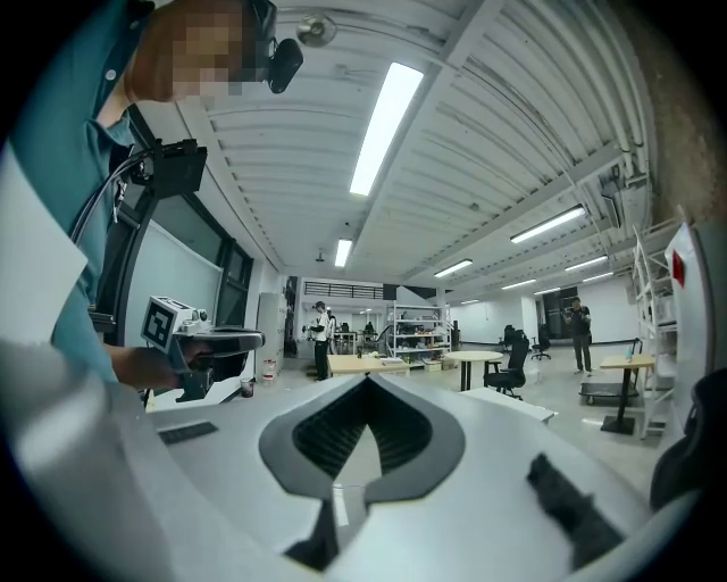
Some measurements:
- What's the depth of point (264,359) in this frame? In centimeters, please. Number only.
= 301.0
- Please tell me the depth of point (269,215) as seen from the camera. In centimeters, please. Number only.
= 245.3
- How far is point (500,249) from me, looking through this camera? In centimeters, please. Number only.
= 328.5
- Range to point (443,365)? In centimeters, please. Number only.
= 449.0
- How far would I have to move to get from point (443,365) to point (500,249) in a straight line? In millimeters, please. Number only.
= 3421
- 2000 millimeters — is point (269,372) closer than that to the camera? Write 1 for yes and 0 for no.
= 0
